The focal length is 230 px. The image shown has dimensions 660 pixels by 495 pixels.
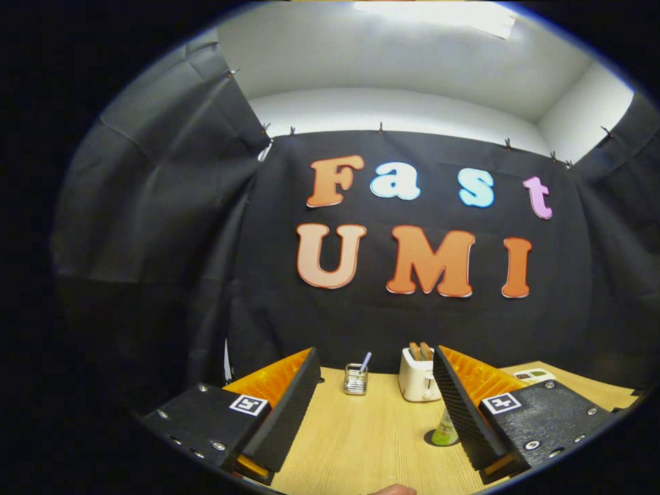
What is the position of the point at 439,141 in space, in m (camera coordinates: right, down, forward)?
(0.582, -0.711, 1.039)

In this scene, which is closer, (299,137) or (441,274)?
(441,274)

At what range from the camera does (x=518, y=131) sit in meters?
1.488

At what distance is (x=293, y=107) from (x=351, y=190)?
6.017 ft

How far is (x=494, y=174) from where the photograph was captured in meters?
0.881

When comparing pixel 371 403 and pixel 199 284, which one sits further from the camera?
pixel 199 284

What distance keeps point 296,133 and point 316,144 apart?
27.8cm

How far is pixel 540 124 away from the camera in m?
1.425

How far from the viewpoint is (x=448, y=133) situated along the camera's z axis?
42.55 inches

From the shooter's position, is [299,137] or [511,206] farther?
[299,137]

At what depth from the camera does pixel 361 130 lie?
3.753 feet

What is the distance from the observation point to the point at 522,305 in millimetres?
666

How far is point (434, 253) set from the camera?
81.3 centimetres

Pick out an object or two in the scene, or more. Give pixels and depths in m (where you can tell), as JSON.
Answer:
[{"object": "white toaster", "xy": [417, 377], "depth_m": 0.478}, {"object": "wire mesh holder", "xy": [355, 379]}, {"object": "small bottle", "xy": [445, 430]}, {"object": "wooden table", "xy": [358, 440]}]

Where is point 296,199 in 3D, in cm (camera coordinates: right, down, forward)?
(-16.7, -26.1, 106.0)

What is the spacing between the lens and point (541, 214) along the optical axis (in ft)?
2.473

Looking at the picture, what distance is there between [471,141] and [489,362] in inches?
53.34

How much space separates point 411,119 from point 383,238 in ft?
5.292
